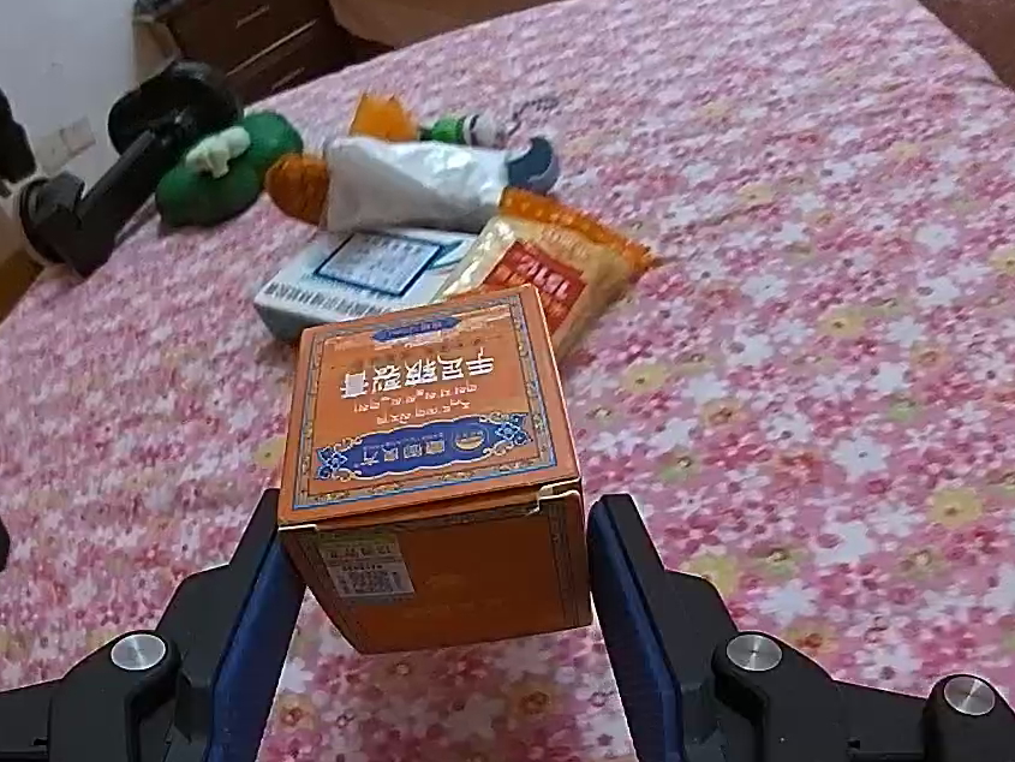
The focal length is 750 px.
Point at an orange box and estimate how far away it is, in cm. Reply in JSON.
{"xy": [434, 495], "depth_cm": 10.0}
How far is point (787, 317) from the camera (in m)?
0.20
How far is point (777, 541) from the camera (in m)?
0.15
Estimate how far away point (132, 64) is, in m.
1.90
